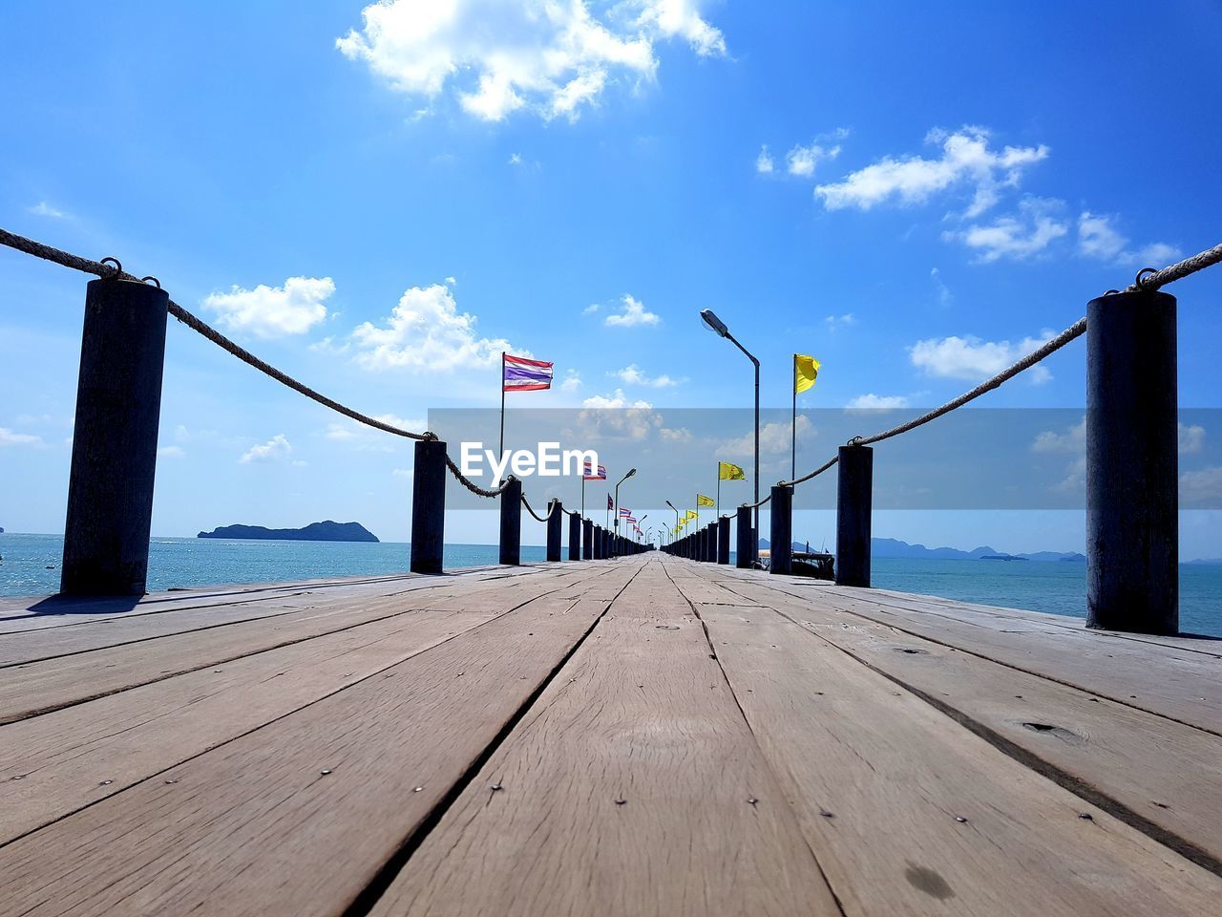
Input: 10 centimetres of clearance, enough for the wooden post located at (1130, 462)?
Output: No
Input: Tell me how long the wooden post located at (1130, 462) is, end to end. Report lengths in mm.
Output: My estimate is 1057 millimetres.
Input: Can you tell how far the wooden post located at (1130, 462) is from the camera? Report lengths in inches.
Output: Roughly 104.9 inches from the viewpoint.
